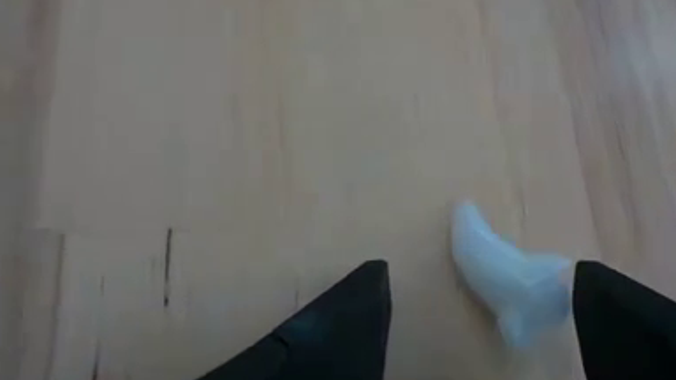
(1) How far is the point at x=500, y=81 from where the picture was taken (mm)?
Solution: 127 mm.
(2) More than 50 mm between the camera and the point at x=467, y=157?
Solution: Yep.
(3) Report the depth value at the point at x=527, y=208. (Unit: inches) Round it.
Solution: 5 in.
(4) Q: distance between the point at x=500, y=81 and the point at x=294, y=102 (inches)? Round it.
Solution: 2 in.
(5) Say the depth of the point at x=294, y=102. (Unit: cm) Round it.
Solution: 11 cm.
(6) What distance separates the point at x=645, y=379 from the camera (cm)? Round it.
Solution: 7 cm.
